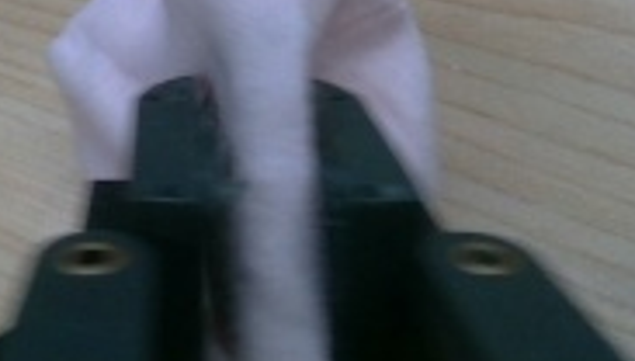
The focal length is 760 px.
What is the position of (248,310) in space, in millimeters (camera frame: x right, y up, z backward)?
(-8, -14, -81)

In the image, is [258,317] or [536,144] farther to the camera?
[536,144]

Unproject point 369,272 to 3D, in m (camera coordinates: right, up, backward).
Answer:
(0.005, -0.009, -0.079)

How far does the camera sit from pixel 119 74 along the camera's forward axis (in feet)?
0.404

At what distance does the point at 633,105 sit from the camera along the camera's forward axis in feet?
0.494

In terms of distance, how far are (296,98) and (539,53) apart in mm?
83

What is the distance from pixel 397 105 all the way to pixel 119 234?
69 mm

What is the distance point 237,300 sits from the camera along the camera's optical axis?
0.082 meters

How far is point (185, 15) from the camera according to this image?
10.7cm

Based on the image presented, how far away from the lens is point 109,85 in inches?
4.86

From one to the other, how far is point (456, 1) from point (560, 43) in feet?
0.075

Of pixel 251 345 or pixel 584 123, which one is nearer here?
pixel 251 345

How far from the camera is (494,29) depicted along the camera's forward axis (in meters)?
0.163

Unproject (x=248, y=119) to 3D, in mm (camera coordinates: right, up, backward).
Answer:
(-8, 7, -89)

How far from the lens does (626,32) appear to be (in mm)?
159

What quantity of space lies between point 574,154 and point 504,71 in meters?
0.022

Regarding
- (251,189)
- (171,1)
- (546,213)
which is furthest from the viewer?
(546,213)

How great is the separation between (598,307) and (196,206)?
0.082 meters

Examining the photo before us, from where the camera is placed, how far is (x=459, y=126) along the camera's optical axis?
0.150 m

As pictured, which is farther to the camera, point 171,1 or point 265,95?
point 171,1

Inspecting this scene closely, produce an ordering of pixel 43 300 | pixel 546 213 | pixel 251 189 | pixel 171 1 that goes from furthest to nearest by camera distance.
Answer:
pixel 546 213, pixel 171 1, pixel 251 189, pixel 43 300

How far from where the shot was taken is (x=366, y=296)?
0.261ft
